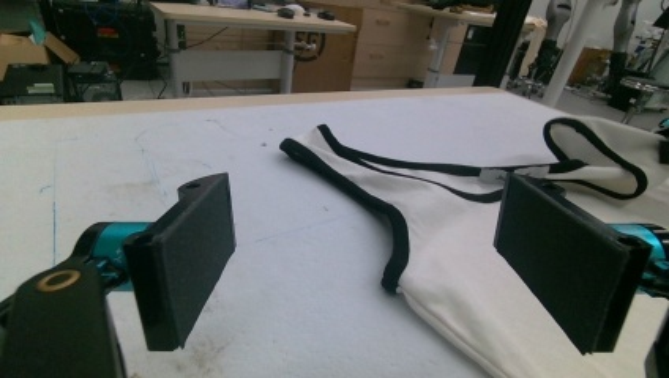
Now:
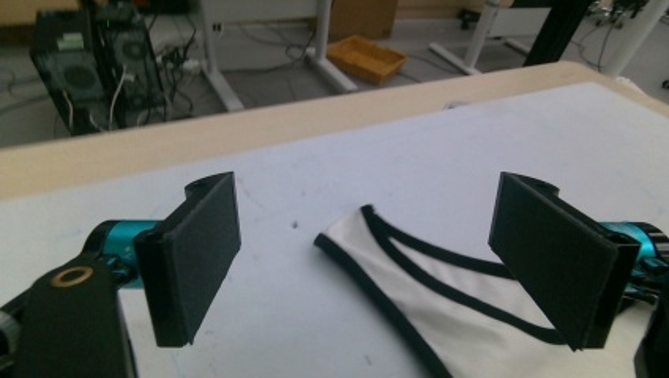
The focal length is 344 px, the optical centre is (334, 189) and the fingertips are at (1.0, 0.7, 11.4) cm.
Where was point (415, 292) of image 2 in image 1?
[363, 171]
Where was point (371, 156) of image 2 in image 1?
[327, 113]
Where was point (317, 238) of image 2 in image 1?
[283, 142]
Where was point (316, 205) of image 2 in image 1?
[281, 135]
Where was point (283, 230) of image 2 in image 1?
[254, 146]
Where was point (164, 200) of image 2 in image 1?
[151, 128]
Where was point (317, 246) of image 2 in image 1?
[283, 151]
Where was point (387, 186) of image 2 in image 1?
[340, 126]
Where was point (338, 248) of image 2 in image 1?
[300, 144]
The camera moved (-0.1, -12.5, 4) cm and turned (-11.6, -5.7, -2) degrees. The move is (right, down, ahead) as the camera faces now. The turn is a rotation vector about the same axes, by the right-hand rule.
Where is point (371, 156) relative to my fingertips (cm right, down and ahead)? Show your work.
Same point in image 1: (327, 113)
Lens distortion: small
Corrected for the turn = (327, 113) rotated by (11.6, 5.7, 2) degrees = (366, 35)
Disparity in y = 35 - 156 = -121 px
Pixels from centre = 35 - 189 = -154 px
Depth = (focal length * move down - pixels from centre * move ahead) / disparity = (344 * (-12.5) - (-154) * 4) / (-121) = (-4300 - (-616)) / (-121) = -3684 / (-121) = 30.4 cm
Right of the camera = (x - centre x) * depth / focal length = (371 - 334) * 30.4 / 344 = 3.3 cm
Down from the camera = (y - centre y) * depth / focal length = (156 - 189) * 30.4 / 344 = -2.9 cm
Offset = (right, down, depth) - fingertips = (3.3, -2.9, 30.4) - (1.0, 0.7, 11.4) = (2.3, -3.6, 19.0) cm
Is that point where the fingertips would close? no
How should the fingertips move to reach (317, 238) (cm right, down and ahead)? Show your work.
Same point in image 1: (283, 142)
Lens distortion: small
Corrected for the turn = (283, 142) rotated by (11.6, 5.7, 2) degrees = (319, 68)
Disparity in y = 68 - 238 = -170 px
Pixels from centre = 68 - 189 = -121 px
Depth = (focal length * move down - pixels from centre * move ahead) / disparity = (344 * (-12.5) - (-121) * 4) / (-170) = (-4300 - (-484)) / (-170) = -3816 / (-170) = 22.4 cm
Right of the camera = (x - centre x) * depth / focal length = (317 - 334) * 22.4 / 344 = -1.1 cm
Down from the camera = (y - centre y) * depth / focal length = (238 - 189) * 22.4 / 344 = 3.2 cm
Offset = (right, down, depth) - fingertips = (-1.1, 3.2, 22.4) - (1.0, 0.7, 11.4) = (-2.1, 2.5, 11.0) cm
Is that point where the fingertips would close? no
